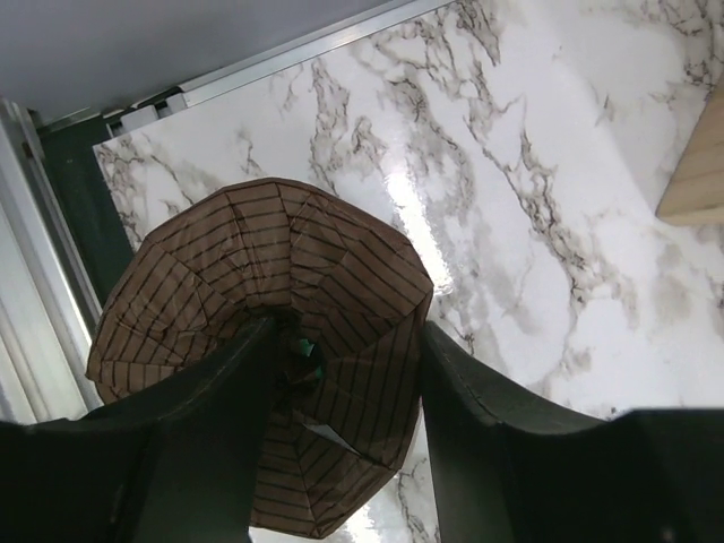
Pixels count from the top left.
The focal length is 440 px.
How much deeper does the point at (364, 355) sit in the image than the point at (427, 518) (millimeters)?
61 mm behind.

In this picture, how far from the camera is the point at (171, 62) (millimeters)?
244 mm, roughly.

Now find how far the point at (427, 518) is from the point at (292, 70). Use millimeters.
238 mm

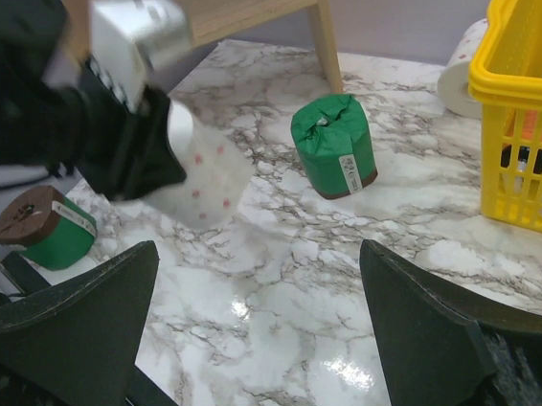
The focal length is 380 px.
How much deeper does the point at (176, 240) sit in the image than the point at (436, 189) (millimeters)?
84 mm behind.

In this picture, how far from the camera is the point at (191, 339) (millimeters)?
513 mm, roughly.

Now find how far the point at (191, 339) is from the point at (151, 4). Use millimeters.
419 mm

